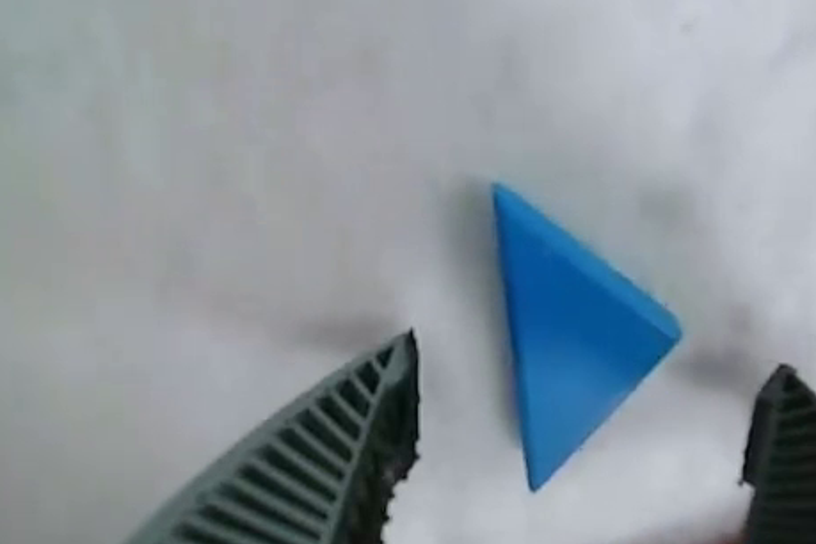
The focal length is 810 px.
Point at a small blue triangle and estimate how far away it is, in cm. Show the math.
Location: (584, 328)
Endpoints: (508, 337), (674, 317)
Span in the image = √((674 - 508)² + (337 - 317)²) = 167 px
Actual span ≈ 2.3 cm
Depth = focal length · actual span / span in the image = 810 · 2.3 / 167 = 11.2 cm
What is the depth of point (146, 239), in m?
0.112
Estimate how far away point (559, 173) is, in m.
0.109
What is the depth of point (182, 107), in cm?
10.6
